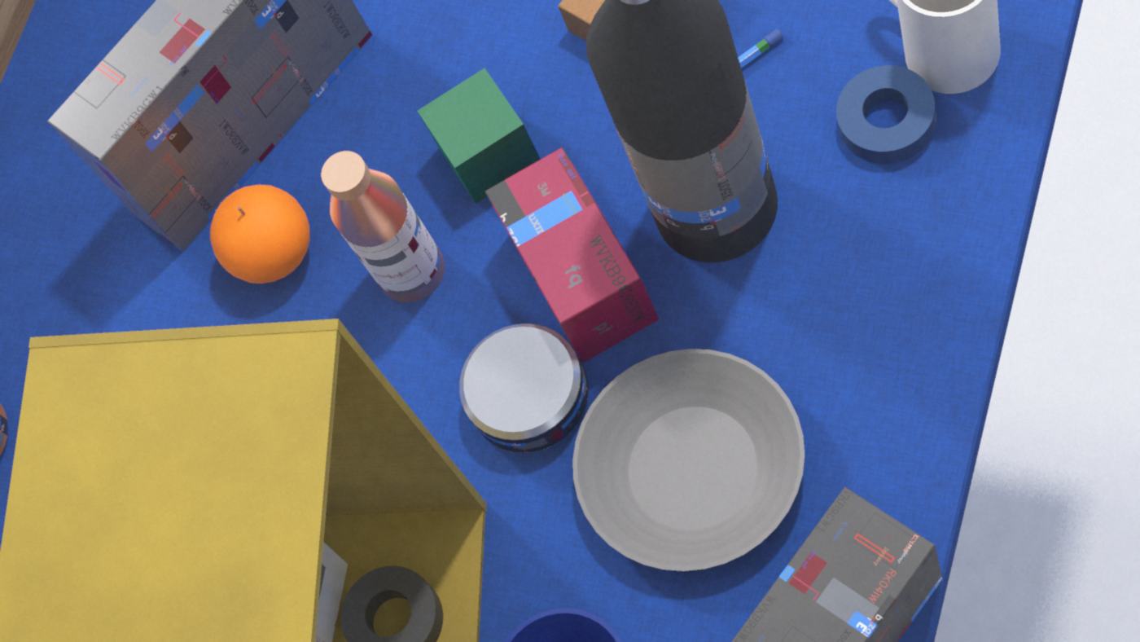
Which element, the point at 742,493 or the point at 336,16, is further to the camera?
the point at 336,16

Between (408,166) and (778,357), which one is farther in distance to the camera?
(408,166)

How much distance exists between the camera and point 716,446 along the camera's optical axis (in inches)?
55.36

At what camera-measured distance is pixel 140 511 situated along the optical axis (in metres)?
1.125

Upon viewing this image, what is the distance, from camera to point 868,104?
1478 millimetres

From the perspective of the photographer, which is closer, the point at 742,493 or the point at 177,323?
the point at 742,493

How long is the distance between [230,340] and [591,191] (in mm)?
421

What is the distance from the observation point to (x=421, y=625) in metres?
1.379

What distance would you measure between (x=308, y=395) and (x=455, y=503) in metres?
0.302

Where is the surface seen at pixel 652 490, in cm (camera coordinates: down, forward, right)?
(11.3, 140.4, 5.5)

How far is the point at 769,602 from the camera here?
1282 millimetres

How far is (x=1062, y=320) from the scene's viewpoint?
7.697ft

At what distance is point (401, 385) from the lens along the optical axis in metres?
1.481

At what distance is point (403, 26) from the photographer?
1602mm

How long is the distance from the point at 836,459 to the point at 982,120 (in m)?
0.268

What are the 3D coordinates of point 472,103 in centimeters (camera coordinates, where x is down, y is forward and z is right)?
(-15.5, 149.2, -6.9)

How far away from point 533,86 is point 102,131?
31.9 centimetres
